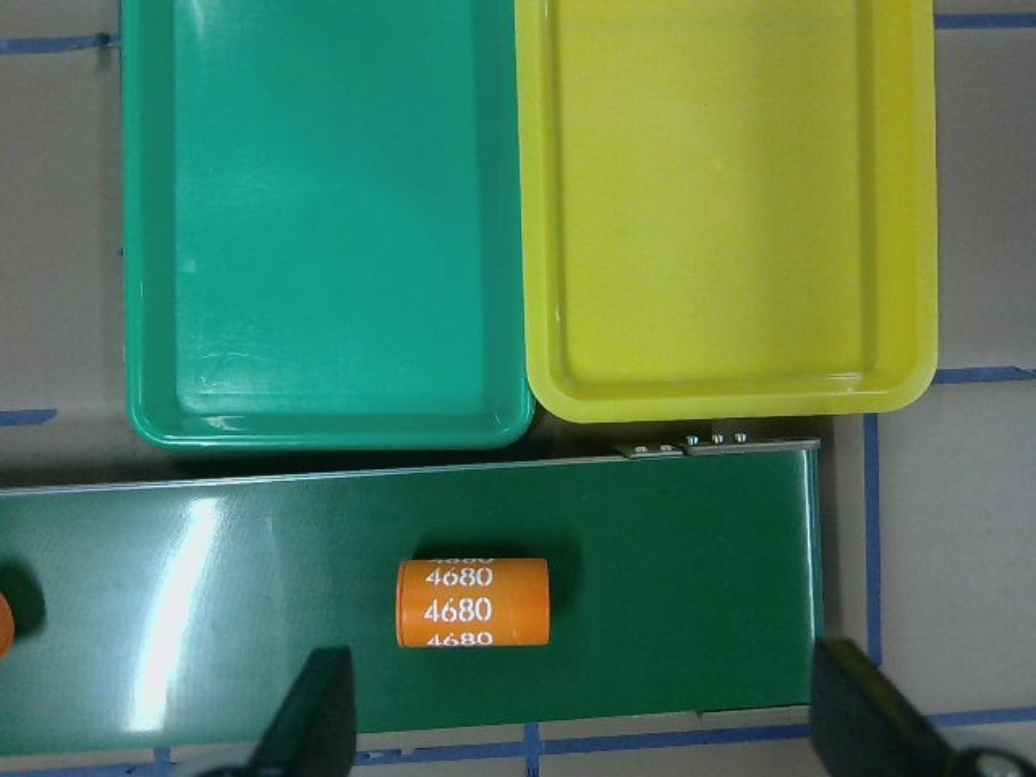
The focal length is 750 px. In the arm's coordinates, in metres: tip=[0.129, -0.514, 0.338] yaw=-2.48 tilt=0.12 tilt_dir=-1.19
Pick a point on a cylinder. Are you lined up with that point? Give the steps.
Cylinder: pixel (455, 602)
Where the gripper would land: (528, 502)
Error right in the picture: about -0.041 m
Error up in the picture: about -0.051 m
Picture right, in the arm's axes = (cos(yaw), sin(yaw)) = (cos(-2.48), sin(-2.48)) = (-0.789, -0.614)
Picture up, in the arm's axes = (-sin(yaw), cos(yaw)) = (0.614, -0.789)
Move = error right * picture right + error up * picture up = -0.041 * (-0.789, -0.614) + (-0.051) * (0.614, -0.789) = (0.001, 0.065) m
New position = tip + move = (0.129, -0.514) + (0.001, 0.065) = (0.130, -0.449) m
Length of the move = sqrt(0.001^2 + 0.065^2) = 0.065 m
Lined up (within 0.02 m)? 0.065 >= 0.02, so no
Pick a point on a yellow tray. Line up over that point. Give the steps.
Yellow tray: pixel (729, 154)
Where the gripper would land: (528, 502)
Error right in the picture: about 0.141 m
Error up in the picture: about 0.222 m
Picture right, in the arm's axes = (cos(yaw), sin(yaw)) = (cos(-2.48), sin(-2.48)) = (-0.789, -0.614)
Picture up, in the arm's axes = (-sin(yaw), cos(yaw)) = (0.614, -0.789)
Move = error right * picture right + error up * picture up = 0.141 * (-0.789, -0.614) + 0.222 * (0.614, -0.789) = (0.025, -0.262) m
New position = tip + move = (0.129, -0.514) + (0.025, -0.262) = (0.154, -0.776) m
Length of the move = sqrt(0.025^2 + (-0.262)^2) = 0.263 m
Lined up to begin with (within 0.02 m)? 0.263 >= 0.02, so no
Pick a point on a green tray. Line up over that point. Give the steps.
Green tray: pixel (326, 214)
Where the gripper would land: (528, 502)
Error right in the picture: about -0.127 m
Error up in the picture: about 0.184 m
Picture right, in the arm's axes = (cos(yaw), sin(yaw)) = (cos(-2.48), sin(-2.48)) = (-0.789, -0.614)
Picture up, in the arm's axes = (-sin(yaw), cos(yaw)) = (0.614, -0.789)
Move = error right * picture right + error up * picture up = -0.127 * (-0.789, -0.614) + 0.184 * (0.614, -0.789) = (0.213, -0.067) m
New position = tip + move = (0.129, -0.514) + (0.213, -0.067) = (0.342, -0.581) m
Length of the move = sqrt(0.213^2 + (-0.067)^2) = 0.223 m
Lined up to begin with (within 0.02 m)? 0.223 >= 0.02, so no
